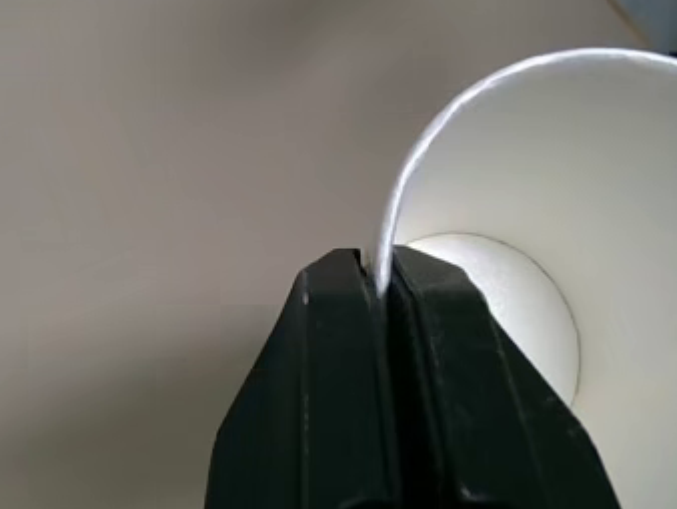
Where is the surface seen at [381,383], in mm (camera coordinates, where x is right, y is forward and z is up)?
(4, 68, -11)

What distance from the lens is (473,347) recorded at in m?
0.07

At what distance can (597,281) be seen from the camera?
0.15 m

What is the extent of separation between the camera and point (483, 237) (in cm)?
15.3

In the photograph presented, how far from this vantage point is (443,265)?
0.280 feet

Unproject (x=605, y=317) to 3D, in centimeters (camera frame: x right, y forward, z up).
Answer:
(4.9, 14.8, -1.1)

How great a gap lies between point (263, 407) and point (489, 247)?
0.09 m

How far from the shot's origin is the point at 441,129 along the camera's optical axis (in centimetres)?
9.2

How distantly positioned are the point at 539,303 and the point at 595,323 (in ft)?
0.04

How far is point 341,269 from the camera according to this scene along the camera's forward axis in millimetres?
83

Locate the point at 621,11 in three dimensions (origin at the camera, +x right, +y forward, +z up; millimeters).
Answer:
(144, 404, 125)

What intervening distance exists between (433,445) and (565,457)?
0.01 metres

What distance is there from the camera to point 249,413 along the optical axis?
0.224 feet

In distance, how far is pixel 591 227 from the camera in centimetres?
13.8

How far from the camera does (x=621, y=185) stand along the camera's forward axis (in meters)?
0.12
